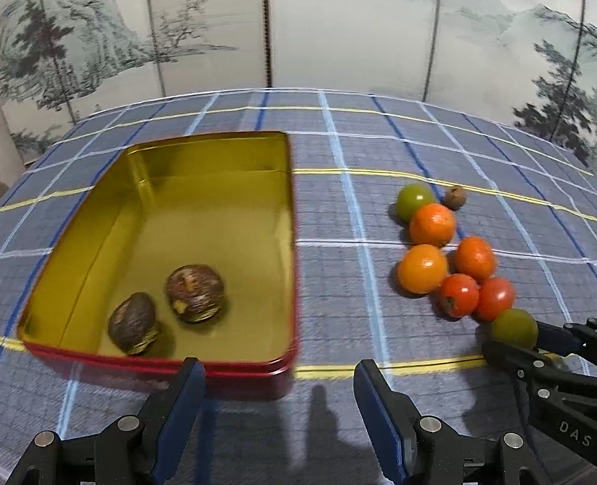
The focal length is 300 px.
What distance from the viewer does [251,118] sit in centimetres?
44.5

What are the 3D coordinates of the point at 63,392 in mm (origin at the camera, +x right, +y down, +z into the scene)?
(-161, 97, 141)

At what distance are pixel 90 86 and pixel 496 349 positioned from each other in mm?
1504

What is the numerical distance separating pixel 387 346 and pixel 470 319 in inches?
2.93

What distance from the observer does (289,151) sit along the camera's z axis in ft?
0.846

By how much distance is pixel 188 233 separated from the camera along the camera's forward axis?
251mm

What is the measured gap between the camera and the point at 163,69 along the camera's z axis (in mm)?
960

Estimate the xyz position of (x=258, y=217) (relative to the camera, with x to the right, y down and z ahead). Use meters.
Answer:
(-0.035, -0.022, 0.268)

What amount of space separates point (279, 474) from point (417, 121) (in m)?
0.541

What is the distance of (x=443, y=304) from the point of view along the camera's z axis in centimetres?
19.1

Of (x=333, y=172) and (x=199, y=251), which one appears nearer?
(x=199, y=251)

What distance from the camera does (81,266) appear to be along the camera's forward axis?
20.3 cm

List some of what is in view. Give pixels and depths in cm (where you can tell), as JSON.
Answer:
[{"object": "blue plaid cloth", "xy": [326, 444], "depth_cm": 13.7}, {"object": "painted folding screen", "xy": [277, 20]}, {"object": "red toffee tin", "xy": [244, 369], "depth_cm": 12.3}]

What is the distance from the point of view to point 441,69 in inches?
30.53

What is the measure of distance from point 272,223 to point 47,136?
159.1 cm

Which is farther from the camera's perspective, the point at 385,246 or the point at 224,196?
the point at 224,196

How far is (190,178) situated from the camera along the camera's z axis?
0.313 metres

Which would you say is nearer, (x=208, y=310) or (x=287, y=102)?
(x=208, y=310)
